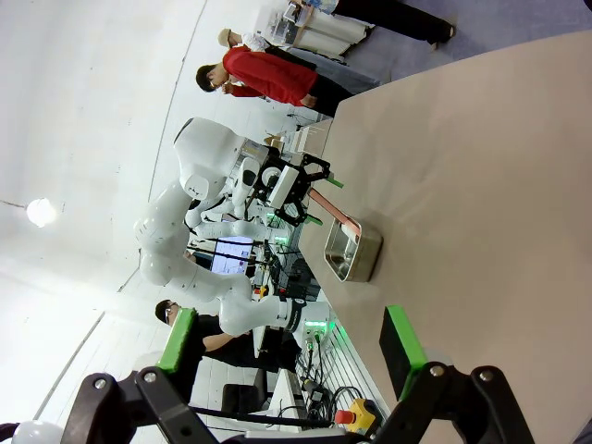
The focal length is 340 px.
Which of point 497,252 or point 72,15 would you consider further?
point 72,15

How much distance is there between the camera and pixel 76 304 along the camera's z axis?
3382mm

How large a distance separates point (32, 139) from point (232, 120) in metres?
2.989

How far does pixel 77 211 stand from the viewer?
4.111 metres

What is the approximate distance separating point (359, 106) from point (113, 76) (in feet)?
13.413

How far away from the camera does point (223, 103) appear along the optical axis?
4.147 meters

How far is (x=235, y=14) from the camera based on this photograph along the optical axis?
3758mm

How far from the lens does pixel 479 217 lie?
1.337ft

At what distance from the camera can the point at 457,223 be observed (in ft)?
1.488

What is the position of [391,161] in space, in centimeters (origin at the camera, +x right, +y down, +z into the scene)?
(20.7, -14.5, 70.3)

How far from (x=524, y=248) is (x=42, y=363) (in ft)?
11.993

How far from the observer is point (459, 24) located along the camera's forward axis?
6.108 ft

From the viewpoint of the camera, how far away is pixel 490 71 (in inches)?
16.49

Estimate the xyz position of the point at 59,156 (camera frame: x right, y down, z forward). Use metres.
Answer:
(-3.336, -1.000, 3.802)

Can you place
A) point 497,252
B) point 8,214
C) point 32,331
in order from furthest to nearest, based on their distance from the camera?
point 8,214, point 32,331, point 497,252

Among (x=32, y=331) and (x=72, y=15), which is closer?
(x=32, y=331)

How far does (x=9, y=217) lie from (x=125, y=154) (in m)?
2.318

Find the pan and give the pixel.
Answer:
[353,250]
